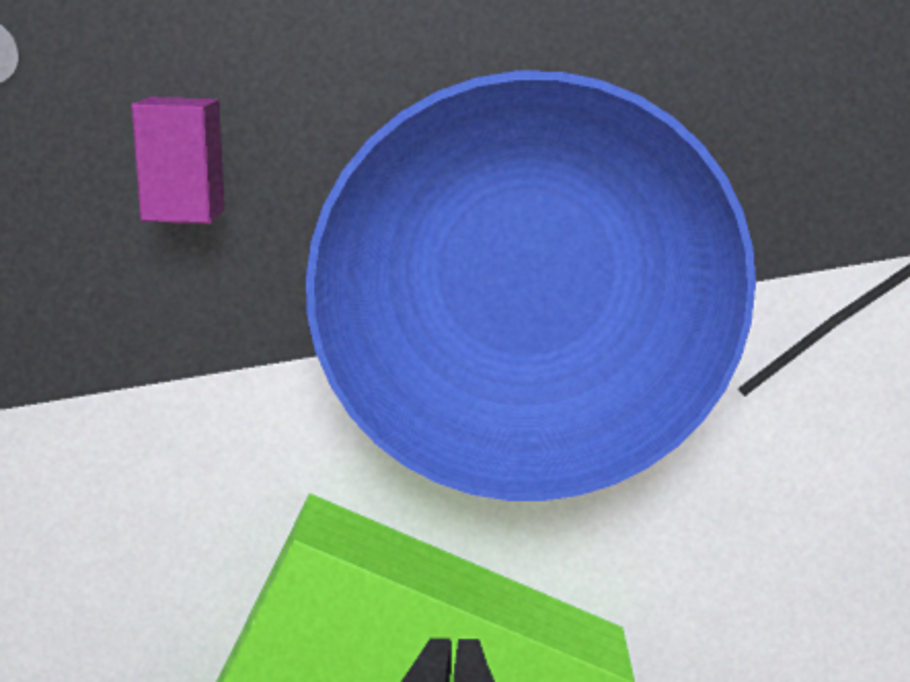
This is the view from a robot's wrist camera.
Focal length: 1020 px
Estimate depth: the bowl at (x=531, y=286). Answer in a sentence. I'd estimate 0.425 m.
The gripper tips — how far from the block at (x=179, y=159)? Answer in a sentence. I'd put it at 0.300 m.
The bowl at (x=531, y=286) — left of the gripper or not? Nope
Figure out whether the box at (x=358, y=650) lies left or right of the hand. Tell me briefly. Left, no doubt.
